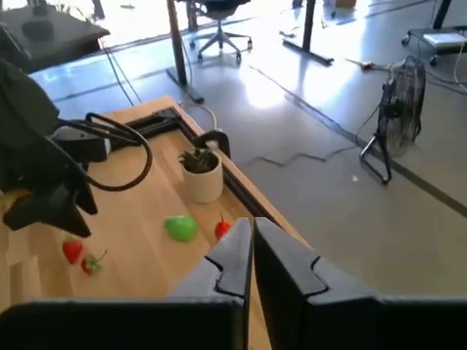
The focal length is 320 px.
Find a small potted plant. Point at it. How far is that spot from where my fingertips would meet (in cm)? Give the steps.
Where the fingertips would meet: at (256, 228), depth ≈ 10.9 cm
Small potted plant: at (203, 172), depth ≈ 58.9 cm
Forward = object depth - fingertip depth = 58.9 - 10.9 = 48.0 cm
Right of the fingertips ≈ -5.2 cm
Down from the fingertips ≈ -2.1 cm
Straight-line distance = √(forward² + right² + down²) = √(48.0² + (-5.2)² + (-2.1)²) = 48.3 cm
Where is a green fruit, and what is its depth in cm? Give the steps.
Position in the image: (181, 224)
Edge pixels: (165, 228), (197, 228)
Apparent span = 197 - 165 = 32 px
Real span ≈ 5.6 cm
Depth = focal length × real span / apparent span = 320 × 5.6 / 32 = 56.0 cm
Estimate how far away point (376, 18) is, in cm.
391.9
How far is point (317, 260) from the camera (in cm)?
7.3
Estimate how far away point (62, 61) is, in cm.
95.0
